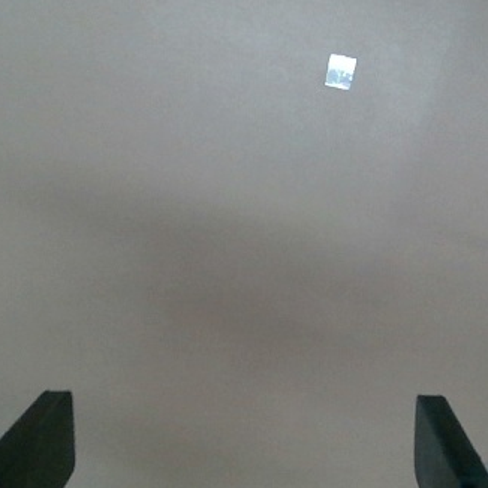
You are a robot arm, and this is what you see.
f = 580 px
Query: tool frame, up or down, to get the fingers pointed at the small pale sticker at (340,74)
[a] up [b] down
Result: [a] up
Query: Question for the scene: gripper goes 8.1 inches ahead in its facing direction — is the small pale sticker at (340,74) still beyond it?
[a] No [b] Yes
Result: [b] Yes
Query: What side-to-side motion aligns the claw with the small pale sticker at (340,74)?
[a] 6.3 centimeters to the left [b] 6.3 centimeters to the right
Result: [b] 6.3 centimeters to the right
